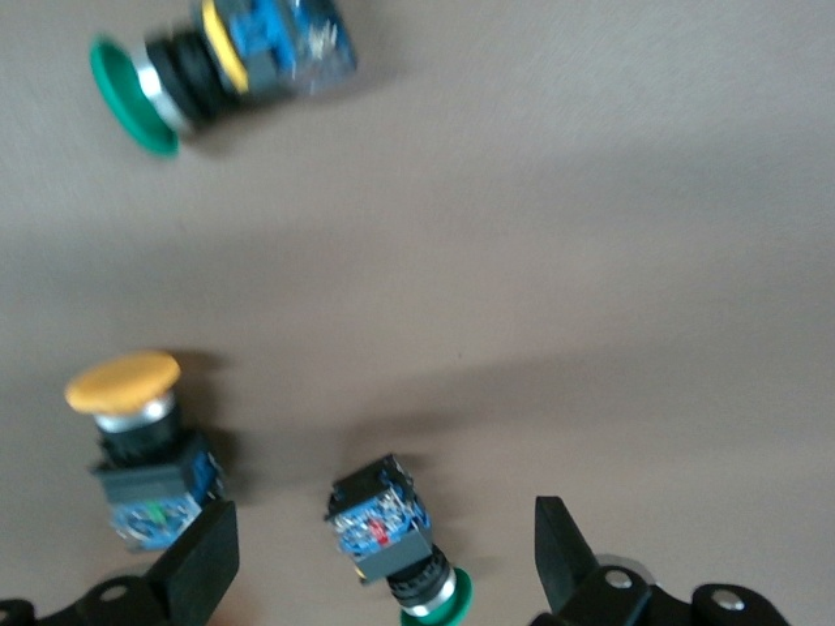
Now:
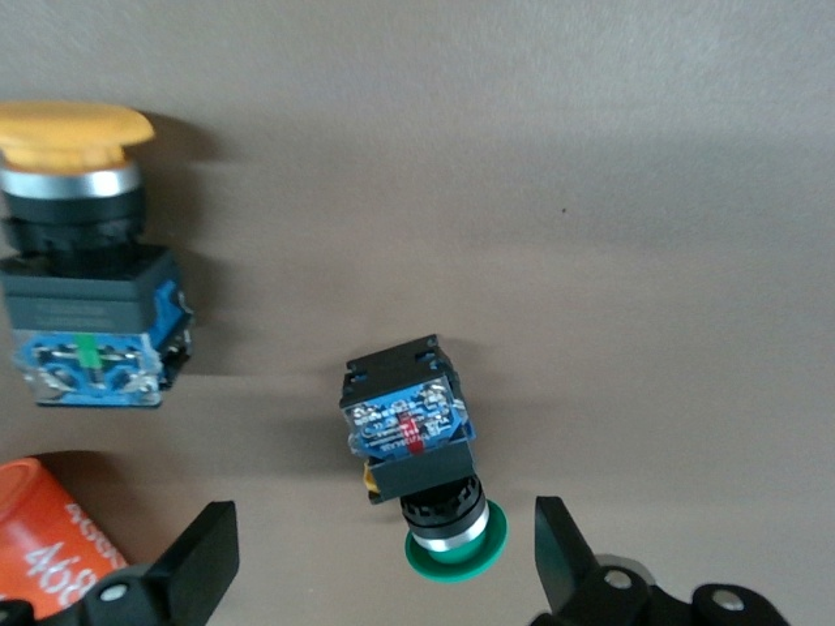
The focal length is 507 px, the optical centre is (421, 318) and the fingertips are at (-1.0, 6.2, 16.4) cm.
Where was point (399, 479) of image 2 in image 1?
[378, 566]
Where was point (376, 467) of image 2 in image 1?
[359, 560]
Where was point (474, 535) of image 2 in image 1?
[446, 596]
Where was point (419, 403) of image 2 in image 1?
[378, 511]
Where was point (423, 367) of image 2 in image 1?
[378, 482]
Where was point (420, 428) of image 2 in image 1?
[383, 528]
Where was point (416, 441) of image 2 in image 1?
[382, 537]
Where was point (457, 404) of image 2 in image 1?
[406, 507]
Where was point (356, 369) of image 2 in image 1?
[337, 489]
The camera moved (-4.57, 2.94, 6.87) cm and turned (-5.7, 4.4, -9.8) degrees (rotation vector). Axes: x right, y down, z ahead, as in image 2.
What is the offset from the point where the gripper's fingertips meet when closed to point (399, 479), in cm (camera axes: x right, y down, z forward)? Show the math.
Same point in image 1: (378, 566)
Lens distortion: small
With the camera's turn undone = (378, 566) rotated by (5.7, -4.4, 9.8) degrees = (305, 495)
Disparity in x = 305 - 399 = -94 px
Pixels from centre = 305 - 421 = -116 px
Depth = (focal length * move right - pixels from centre * move ahead) / disparity = (507 * (-4.57) - (-116) * 6.87) / (-94) = (-2316.99 - (-796.92)) / (-94) = -1520.07 / (-94) = 16.2 cm
Right of the camera = (x - centre x) * depth / focal length = (399 - 421) * 16.2 / 507 = -0.7 cm
Down from the camera = (y - centre y) * depth / focal length = (479 - 318) * 16.2 / 507 = 5.1 cm
From the fingertips = (right, down, depth) - fingertips = (-0.7, 5.1, 16.2) - (-1.0, 6.2, 16.4) = (0.3, -1.1, -0.2) cm
Between the fingers? maybe
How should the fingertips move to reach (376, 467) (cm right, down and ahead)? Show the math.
Same point in image 1: (359, 560)
Lens distortion: small
With the camera's turn undone = (359, 560) rotated by (5.7, -4.4, 9.8) degrees = (287, 487)
Disparity in x = 287 - 376 = -89 px
Pixels from centre = 287 - 421 = -134 px
Depth = (focal length * move right - pixels from centre * move ahead) / disparity = (507 * (-4.57) - (-134) * 6.87) / (-89) = (-2316.99 - (-920.58)) / (-89) = -1396.41 / (-89) = 15.7 cm
Right of the camera = (x - centre x) * depth / focal length = (376 - 421) * 15.7 / 507 = -1.4 cm
Down from the camera = (y - centre y) * depth / focal length = (467 - 318) * 15.7 / 507 = 4.6 cm
From the fingertips = (right, down, depth) - fingertips = (-1.4, 4.6, 15.7) - (-1.0, 6.2, 16.4) = (-0.4, -1.6, -0.7) cm
Between the fingers? maybe
